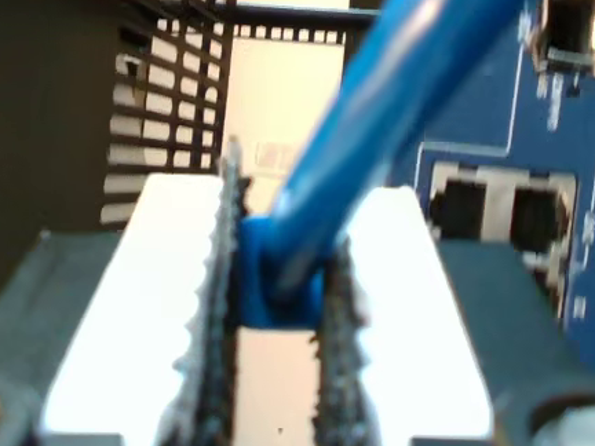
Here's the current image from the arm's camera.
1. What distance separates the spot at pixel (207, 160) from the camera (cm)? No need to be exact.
64
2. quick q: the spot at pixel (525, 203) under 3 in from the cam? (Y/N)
N.
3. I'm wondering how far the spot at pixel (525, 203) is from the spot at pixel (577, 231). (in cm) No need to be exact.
1
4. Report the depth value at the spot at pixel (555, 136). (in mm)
165
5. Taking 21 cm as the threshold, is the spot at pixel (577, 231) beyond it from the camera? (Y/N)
N.
